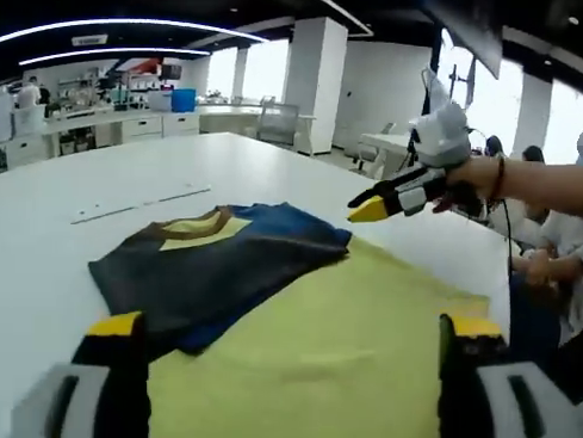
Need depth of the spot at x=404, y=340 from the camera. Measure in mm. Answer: 213 mm
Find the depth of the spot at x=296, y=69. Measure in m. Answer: 3.903 m
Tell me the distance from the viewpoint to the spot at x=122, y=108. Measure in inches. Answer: 161.6 in
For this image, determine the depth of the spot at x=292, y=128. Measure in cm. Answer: 269.3 cm
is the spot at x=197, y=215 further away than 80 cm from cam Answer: No
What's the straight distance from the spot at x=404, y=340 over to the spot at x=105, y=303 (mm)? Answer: 305 mm
